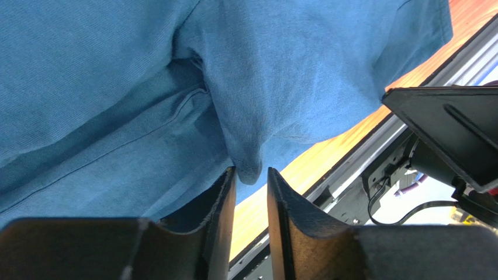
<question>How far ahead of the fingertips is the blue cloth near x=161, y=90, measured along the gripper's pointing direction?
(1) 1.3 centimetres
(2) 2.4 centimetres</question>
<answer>2</answer>
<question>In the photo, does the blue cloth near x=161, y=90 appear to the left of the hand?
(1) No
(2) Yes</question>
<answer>2</answer>
